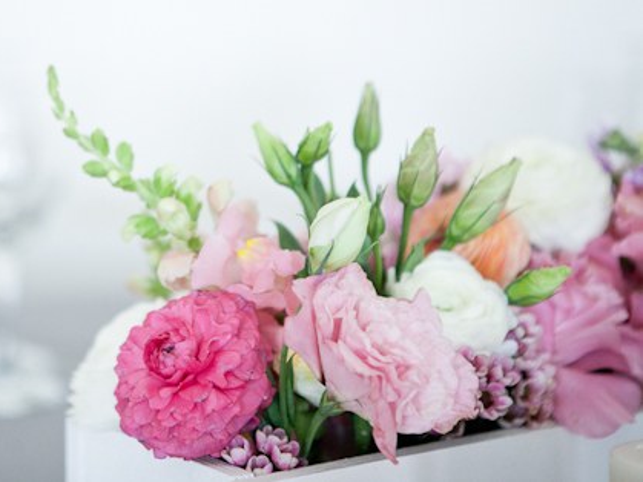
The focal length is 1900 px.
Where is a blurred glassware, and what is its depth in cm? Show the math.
Pixel: (2, 226)
Endpoints: (2, 91), (5, 416)
Size in pixels = √((5 − 2)² + (416 − 91)²) = 325 px
True size ≈ 21.5 cm
Distance from the camera = focal length × true size ÷ size in pixels = 1900 × 21.5 ÷ 325 = 125.7 cm
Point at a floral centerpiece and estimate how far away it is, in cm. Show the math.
Pixel: (375, 300)
Endpoints: (98, 336), (642, 272)
Size in pixels = √((642 − 98)² + (336 − 272)²) = 548 px
True size ≈ 21.2 cm
Distance from the camera = focal length × true size ÷ size in pixels = 1900 × 21.2 ÷ 548 = 73.5 cm
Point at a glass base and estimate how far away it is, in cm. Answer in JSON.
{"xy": [3, 378], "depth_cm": 112.9}
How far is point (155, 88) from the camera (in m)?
1.737
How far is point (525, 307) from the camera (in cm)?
76.7
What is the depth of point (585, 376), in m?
0.766
